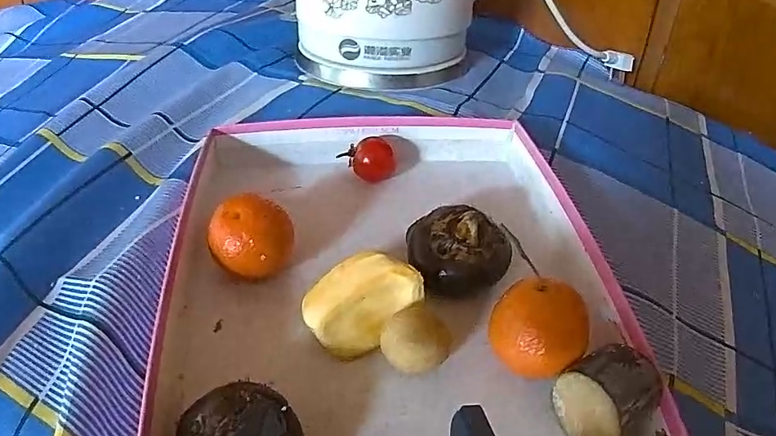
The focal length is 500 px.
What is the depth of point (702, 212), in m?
0.298
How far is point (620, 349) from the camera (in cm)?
17.0
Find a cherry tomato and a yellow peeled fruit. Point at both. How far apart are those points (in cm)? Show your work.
Cherry tomato: pixel (372, 159), depth ≈ 27.4 cm
Yellow peeled fruit: pixel (349, 307), depth ≈ 19.7 cm
Offset across the image ≈ 7.9 cm
Depth offset = 27.4 - 19.7 = 7.7 cm
Total distance = √(offset across the image² + depth offset²) = √(7.9² + 7.7²) = 11.0 cm
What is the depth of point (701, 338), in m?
0.223
